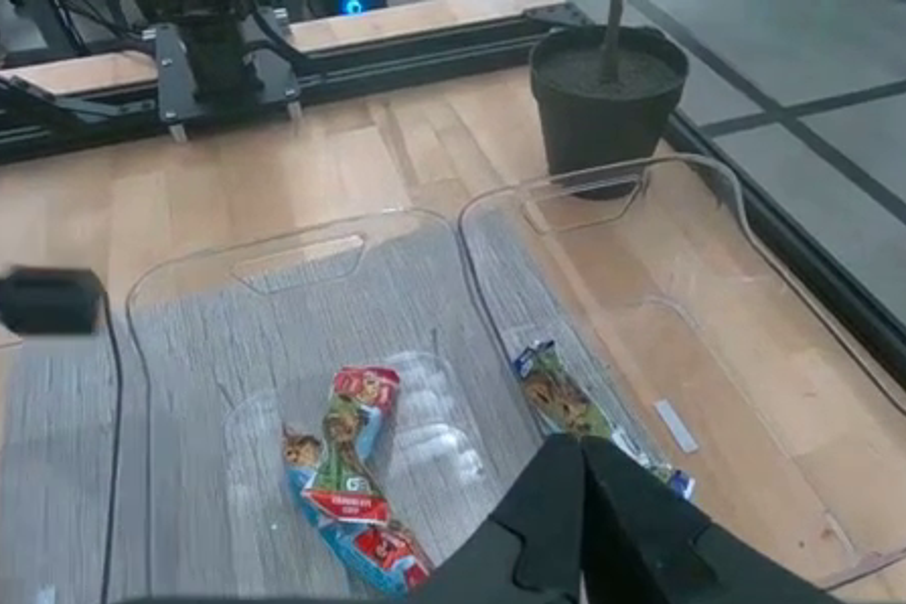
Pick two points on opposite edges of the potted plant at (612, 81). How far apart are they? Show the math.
True size ≈ 12.1 cm
Opposite edges: (536, 98), (688, 65)
Size in the image = √((688 − 536)² + (98 − 65)²) = 156 px
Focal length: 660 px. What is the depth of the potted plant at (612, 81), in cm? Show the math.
Depth = focal length × true size ÷ size in the image = 660 × 12.1 ÷ 156 = 51.2 cm
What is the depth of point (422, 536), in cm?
35.5
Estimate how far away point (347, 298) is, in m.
0.47
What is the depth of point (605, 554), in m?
0.08
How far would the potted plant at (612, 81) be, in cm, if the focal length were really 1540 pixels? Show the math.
Depth = focal length × true size ÷ size in the image = 1540 × 12.1 ÷ 156 = 119.4 cm
